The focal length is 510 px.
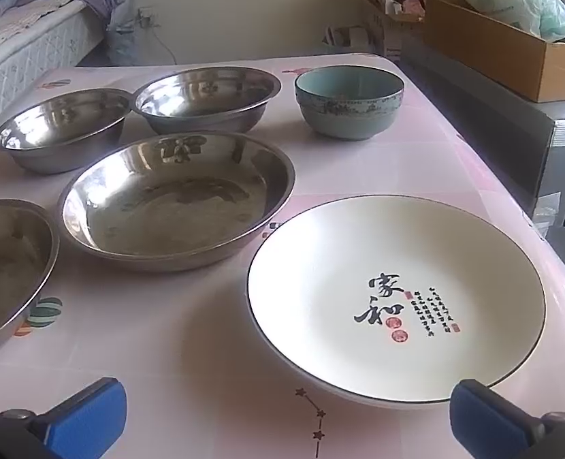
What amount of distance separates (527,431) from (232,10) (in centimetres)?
207.1

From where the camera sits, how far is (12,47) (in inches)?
42.78

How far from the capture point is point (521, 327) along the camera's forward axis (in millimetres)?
273

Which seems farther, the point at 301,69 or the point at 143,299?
the point at 301,69

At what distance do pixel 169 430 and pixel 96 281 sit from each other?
147 millimetres

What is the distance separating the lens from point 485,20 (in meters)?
0.888

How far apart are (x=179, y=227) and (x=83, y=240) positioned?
0.263ft

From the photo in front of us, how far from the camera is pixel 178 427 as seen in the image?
0.259 metres

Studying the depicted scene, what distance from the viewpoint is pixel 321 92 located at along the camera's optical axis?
0.558m

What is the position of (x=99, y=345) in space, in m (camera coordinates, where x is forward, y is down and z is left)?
(0.310, 0.074, 0.119)

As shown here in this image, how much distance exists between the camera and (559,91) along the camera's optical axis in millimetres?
821

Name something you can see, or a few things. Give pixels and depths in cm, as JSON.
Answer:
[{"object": "bench", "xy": [170, 340], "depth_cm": 31.3}, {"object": "white ceramic plate", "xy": [394, 298], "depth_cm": 32.1}]

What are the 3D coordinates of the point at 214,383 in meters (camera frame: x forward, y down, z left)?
(0.283, 0.088, 0.040)

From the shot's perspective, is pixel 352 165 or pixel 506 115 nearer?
pixel 352 165

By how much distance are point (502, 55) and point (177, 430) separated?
89.5 cm

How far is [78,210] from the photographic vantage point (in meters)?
0.402

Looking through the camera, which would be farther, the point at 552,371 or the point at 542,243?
the point at 542,243

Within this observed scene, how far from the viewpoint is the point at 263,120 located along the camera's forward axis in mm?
576
